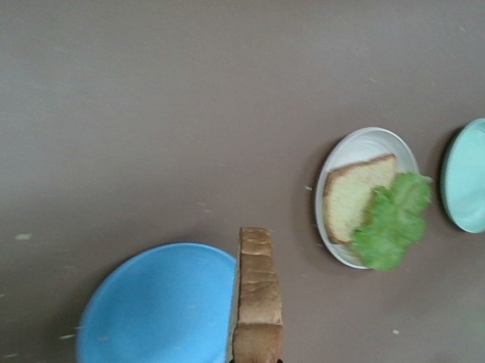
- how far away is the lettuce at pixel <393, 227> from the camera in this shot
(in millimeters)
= 571
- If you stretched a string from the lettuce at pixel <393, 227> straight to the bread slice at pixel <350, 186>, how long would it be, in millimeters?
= 95
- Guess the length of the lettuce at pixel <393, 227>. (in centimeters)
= 15.7
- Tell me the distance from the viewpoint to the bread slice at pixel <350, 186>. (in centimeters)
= 53.4
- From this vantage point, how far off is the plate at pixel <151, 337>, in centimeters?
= 43.5
